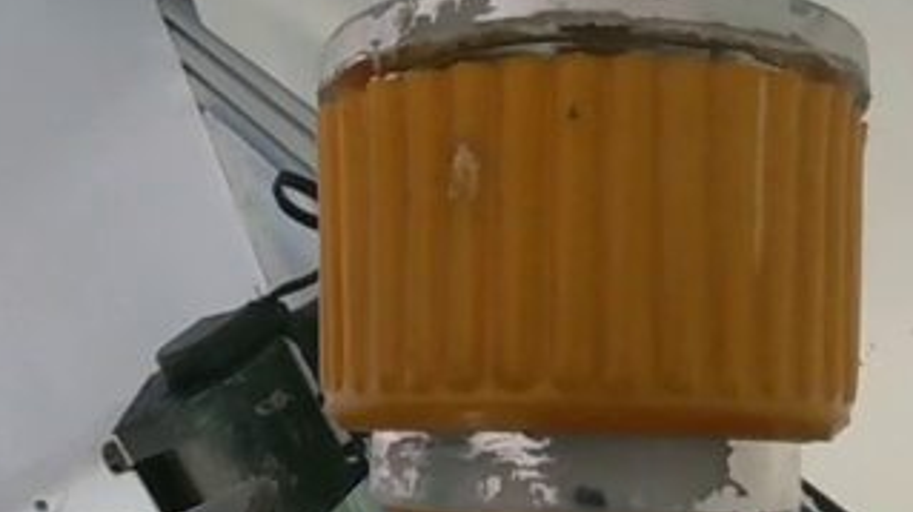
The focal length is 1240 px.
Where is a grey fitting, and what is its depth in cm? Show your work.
Pixel: (490, 470)
Edge pixels: (369, 471), (798, 484)
Size in the image = sqrt((798 - 369)^2 + (484 - 471)^2) = 429 px
Physical size ≈ 3.1 cm
Depth = focal length * physical size / size in the image = 1240 * 3.1 / 429 = 9.0 cm
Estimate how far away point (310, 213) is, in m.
0.67
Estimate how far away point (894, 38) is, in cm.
24.1
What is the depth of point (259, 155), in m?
0.70
